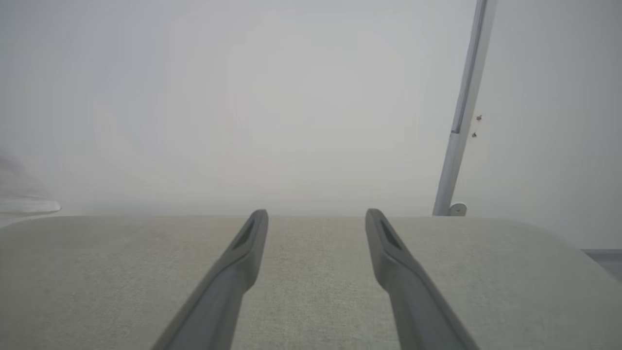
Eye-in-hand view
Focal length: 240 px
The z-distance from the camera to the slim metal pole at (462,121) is 50cm.
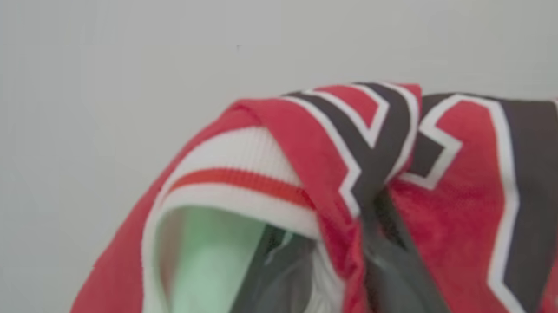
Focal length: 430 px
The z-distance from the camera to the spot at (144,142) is 47cm.
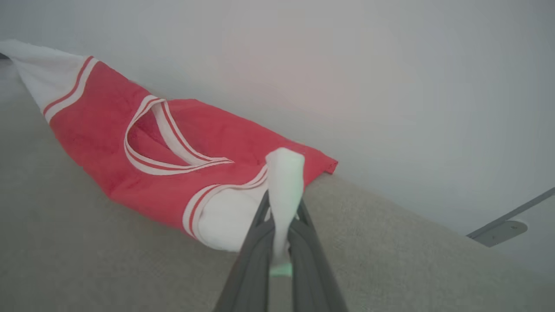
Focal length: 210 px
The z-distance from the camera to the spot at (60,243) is 23cm.
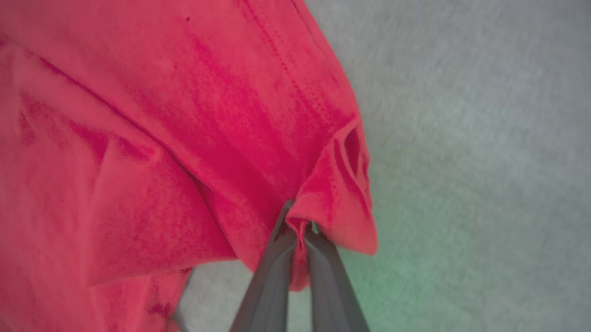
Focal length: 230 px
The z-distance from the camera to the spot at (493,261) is 11cm.
